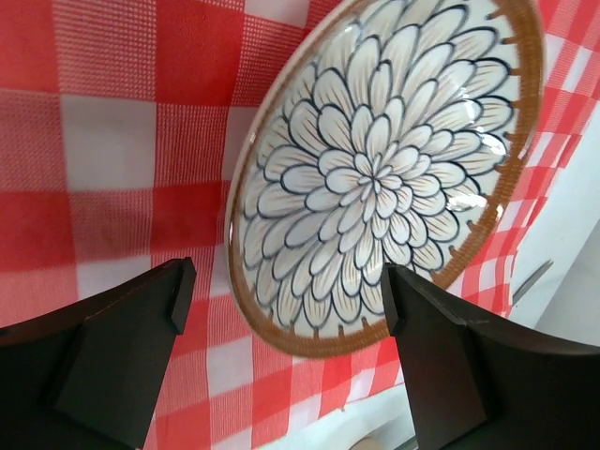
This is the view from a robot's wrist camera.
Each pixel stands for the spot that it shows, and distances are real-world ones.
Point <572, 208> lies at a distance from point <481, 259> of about 203mm.
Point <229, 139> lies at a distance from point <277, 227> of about 51mm.
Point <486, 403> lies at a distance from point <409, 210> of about 179mm.
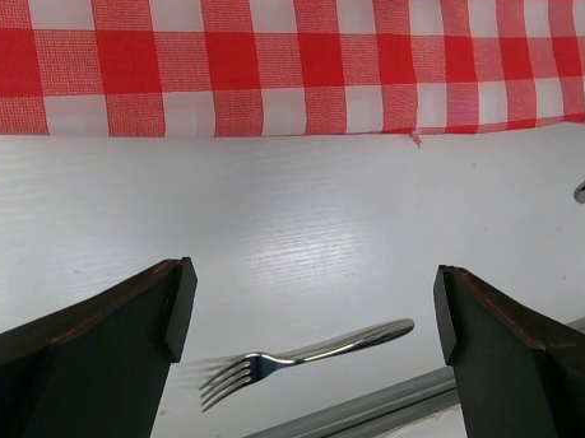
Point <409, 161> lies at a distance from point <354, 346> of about 160mm.
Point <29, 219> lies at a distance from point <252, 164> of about 135mm.
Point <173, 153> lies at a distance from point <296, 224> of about 100mm.
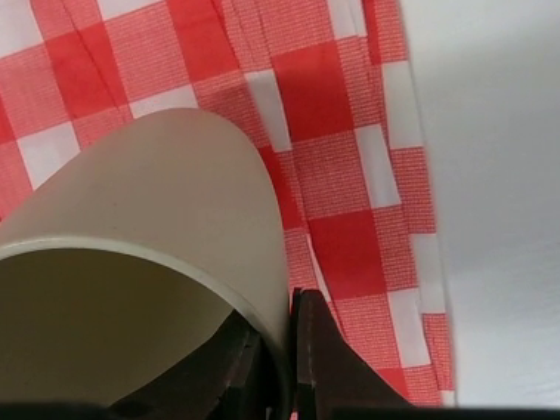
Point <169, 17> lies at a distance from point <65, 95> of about 54mm.
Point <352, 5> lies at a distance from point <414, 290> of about 109mm.
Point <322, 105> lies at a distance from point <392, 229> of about 54mm.
